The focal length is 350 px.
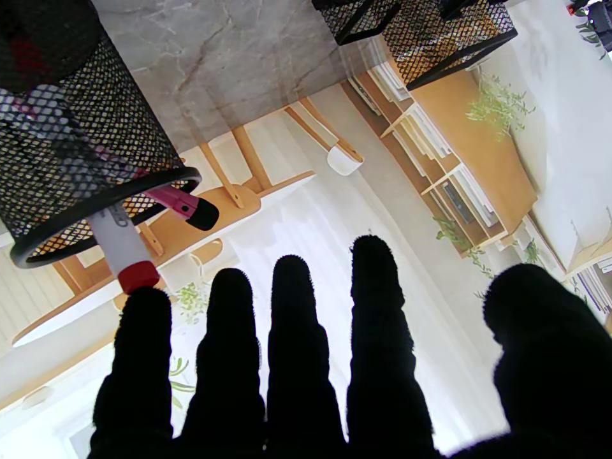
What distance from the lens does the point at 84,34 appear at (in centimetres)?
16.4

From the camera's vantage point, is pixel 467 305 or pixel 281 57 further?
pixel 467 305

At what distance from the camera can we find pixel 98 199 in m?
0.131

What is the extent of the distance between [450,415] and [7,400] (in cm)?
53.1

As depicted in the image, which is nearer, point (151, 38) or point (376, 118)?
point (151, 38)

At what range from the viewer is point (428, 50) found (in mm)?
276

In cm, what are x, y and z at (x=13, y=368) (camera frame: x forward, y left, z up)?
(38.8, 32.9, -15.7)

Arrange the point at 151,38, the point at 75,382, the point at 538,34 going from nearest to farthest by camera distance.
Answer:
1. the point at 151,38
2. the point at 75,382
3. the point at 538,34

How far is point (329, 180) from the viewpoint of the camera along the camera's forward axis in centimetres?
51.0

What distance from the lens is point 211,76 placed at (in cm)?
30.8

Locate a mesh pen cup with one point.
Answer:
(46,146)

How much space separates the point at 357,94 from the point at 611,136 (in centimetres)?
60.0

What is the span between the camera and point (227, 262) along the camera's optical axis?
1.452 feet

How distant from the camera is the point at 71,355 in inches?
15.80

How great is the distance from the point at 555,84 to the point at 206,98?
0.722 meters

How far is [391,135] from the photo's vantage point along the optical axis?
0.556 meters

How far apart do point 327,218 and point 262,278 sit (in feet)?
0.410

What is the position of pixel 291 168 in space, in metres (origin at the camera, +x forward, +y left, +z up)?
(0.501, 0.021, 0.087)
